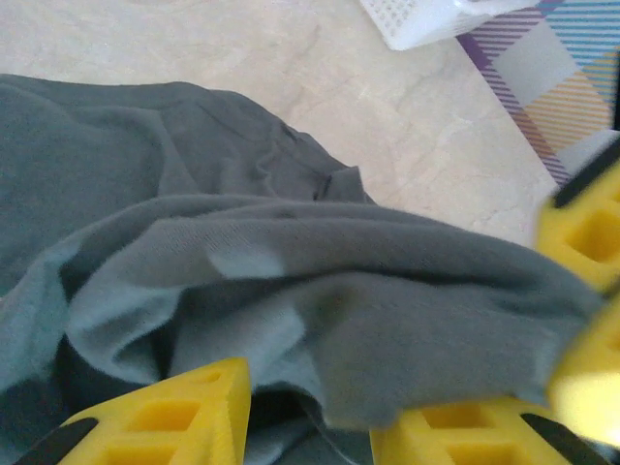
Prompt: Please tell me whether the surface at x=437, y=303 or the surface at x=519, y=170 is farther from the camera.
Response: surface at x=519, y=170

Prompt: How far is the surface at x=85, y=160 from me, looking through this camera? Use m. Number only.
Response: 0.246

Prompt: Compute the depth of the surface at x=283, y=222 in camera coordinates. Use m. Number only.
Response: 0.080

Prompt: What's the additional depth of the surface at x=605, y=119 compared with the surface at x=30, y=38? Use m. Number only.
Response: 0.253

Prompt: please estimate depth for the surface at x=561, y=368
Use m. Number only.
Response: 0.063

